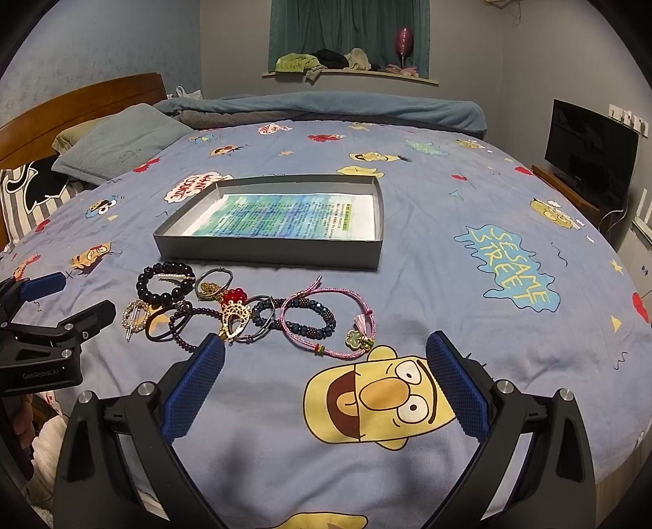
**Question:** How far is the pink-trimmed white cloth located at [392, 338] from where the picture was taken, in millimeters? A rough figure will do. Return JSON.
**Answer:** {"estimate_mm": null}

